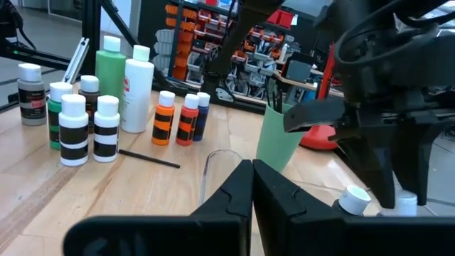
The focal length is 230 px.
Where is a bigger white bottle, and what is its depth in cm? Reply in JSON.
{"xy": [139, 68], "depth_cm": 39.2}
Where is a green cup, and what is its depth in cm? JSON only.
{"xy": [279, 142], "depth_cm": 41.4}
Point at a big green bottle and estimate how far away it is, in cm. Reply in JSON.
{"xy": [111, 60], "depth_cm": 40.7}
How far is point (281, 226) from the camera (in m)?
0.064
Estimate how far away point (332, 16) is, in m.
0.239
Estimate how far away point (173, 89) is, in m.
0.718
